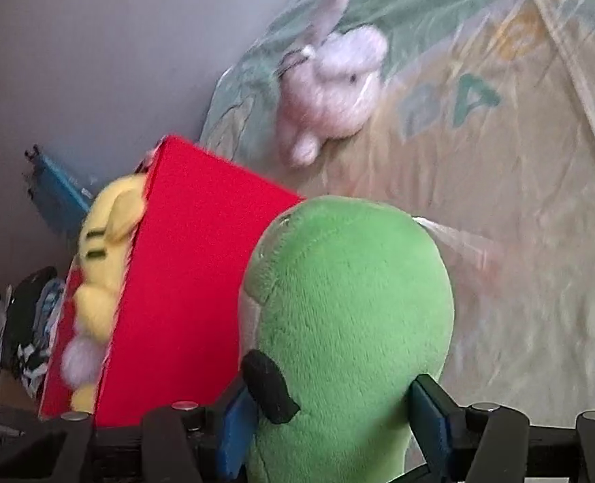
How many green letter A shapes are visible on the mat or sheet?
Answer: There is one green letter A visible.
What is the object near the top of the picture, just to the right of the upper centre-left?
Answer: It is a fuzzy pale pink stuffed toy.
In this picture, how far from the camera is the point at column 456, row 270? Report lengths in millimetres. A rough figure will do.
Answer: 246 mm
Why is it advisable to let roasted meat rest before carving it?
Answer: Resting allows the juices to redistribute through the meat, so that less is lost when it is carved.
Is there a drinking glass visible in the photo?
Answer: No, there is no drinking glass visible in the photo.
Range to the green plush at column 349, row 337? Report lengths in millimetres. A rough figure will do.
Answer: 123 mm
